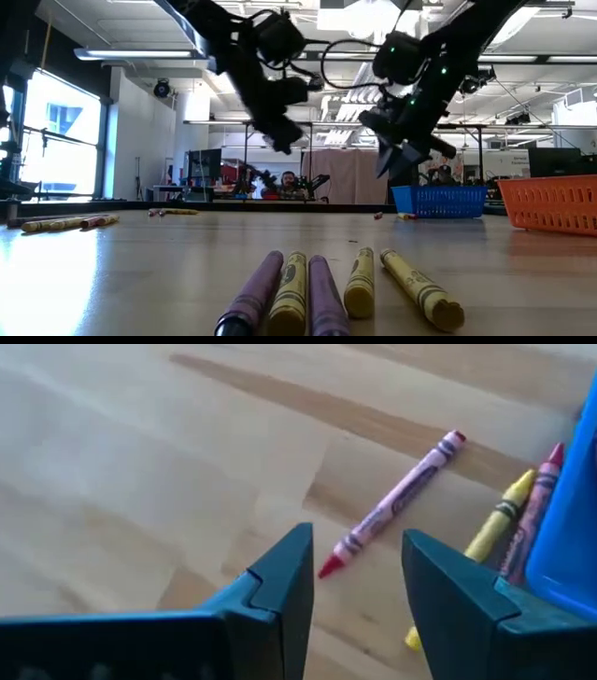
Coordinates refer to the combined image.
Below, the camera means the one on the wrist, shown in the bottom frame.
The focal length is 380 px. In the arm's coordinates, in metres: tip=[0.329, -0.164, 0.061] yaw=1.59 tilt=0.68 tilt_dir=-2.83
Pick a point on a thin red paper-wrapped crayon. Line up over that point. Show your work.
Thin red paper-wrapped crayon: at (395, 503)
Where the gripper would land: (389, 558)
Error right in the image ≈ 0.003 m
Error up in the image ≈ 0.025 m
Image right, in the arm's axes = (cos(yaw), sin(yaw)) = (cos(1.59), sin(1.59)) = (-0.019, 1.000)
Image up, in the arm's axes = (-sin(yaw), cos(yaw)) = (-1.000, -0.019)
Move = error right * image right + error up * image up = 0.003 * (-0.019, 1.000) + 0.025 * (-1.000, -0.019) = (-0.025, 0.003) m
Target = tip + move = (0.329, -0.164) + (-0.025, 0.003) = (0.304, -0.161) m
Length of the move = sqrt((-0.025)^2 + 0.003^2) = 0.025 m
Lined up to begin with (within 0.02 m)? 0.025 >= 0.02, so no
